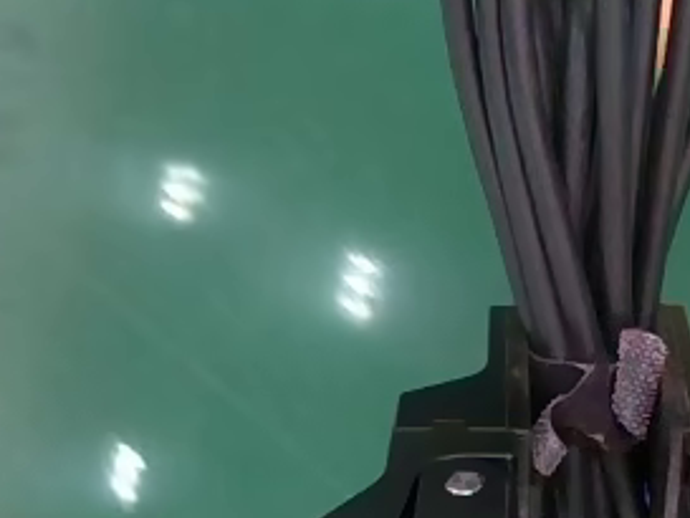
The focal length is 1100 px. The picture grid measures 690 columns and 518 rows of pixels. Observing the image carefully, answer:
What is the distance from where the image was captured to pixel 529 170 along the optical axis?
0.147 m

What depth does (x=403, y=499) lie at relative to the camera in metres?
0.121

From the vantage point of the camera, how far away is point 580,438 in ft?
0.472

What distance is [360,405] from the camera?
27.84 inches

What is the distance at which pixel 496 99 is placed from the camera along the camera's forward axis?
0.148m

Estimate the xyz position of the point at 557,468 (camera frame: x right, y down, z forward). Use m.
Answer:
(0.029, 0.029, 0.146)

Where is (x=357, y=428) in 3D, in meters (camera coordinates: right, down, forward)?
(0.010, 0.109, 0.709)

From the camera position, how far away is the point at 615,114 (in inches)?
5.56

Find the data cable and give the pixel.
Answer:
(605, 36)

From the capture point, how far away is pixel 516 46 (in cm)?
14.5

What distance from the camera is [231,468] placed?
0.831m
